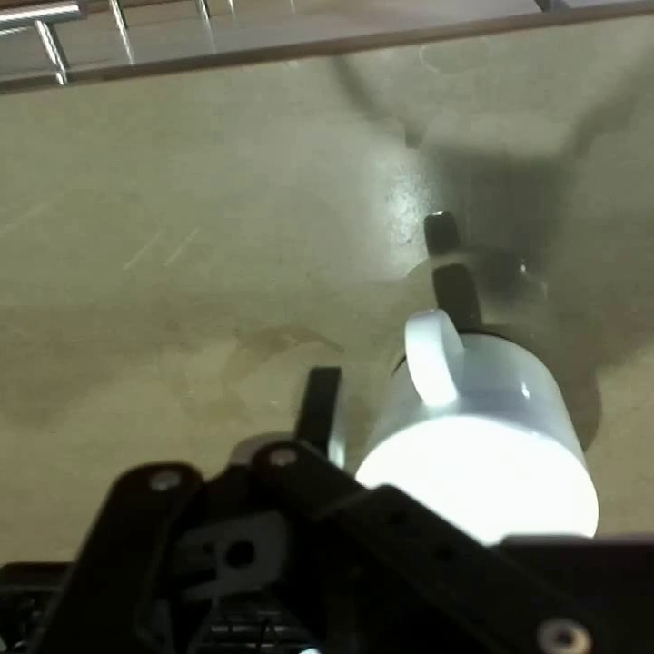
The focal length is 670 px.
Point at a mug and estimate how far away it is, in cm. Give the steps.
Pixel: (473, 443)
Endpoints: (388, 393), (593, 485)
Apparent size = √((593 − 388)² + (485 − 393)²) = 225 px
True size ≈ 8.2 cm
Depth = focal length × true size / apparent size = 670 × 8.2 / 225 = 24.4 cm
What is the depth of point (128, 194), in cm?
26.8
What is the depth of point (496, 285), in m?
0.275
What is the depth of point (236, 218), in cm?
26.9
